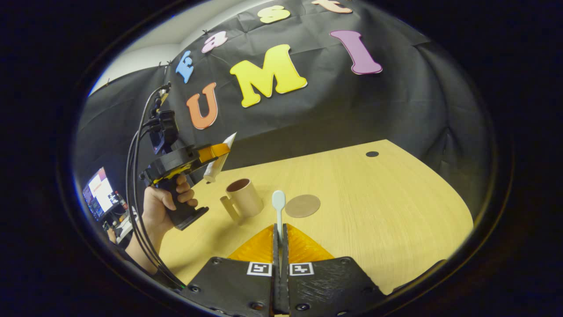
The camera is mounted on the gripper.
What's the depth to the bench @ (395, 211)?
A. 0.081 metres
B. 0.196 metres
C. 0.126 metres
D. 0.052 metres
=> B
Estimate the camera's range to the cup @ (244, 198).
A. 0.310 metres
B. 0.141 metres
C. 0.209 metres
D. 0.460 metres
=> A
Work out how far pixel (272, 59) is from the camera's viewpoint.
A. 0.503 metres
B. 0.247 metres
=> A
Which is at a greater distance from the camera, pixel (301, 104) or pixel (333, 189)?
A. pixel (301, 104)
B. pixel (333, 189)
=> A
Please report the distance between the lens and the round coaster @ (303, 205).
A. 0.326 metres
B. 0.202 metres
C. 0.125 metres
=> A
